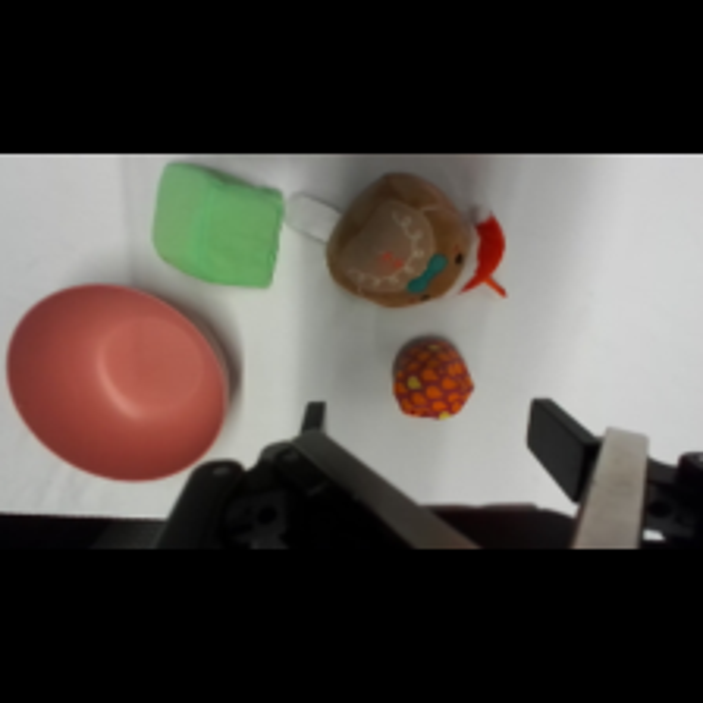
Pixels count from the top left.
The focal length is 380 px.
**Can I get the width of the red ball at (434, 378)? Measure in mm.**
64 mm.

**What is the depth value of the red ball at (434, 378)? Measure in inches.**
12.4 in.

